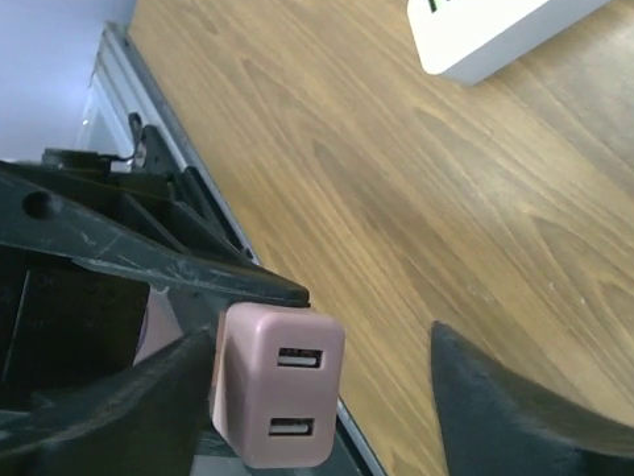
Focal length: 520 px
Query: If the arm jogs its gripper a bit to the left in the camera image, does that move it away from or toward the yellow-faced white power strip?
[a] toward
[b] away from
Result: [b]
Query: If the yellow-faced white power strip must end up exactly halfway across the photo, which way does it travel, right or left?
[a] right
[b] left
Result: [b]
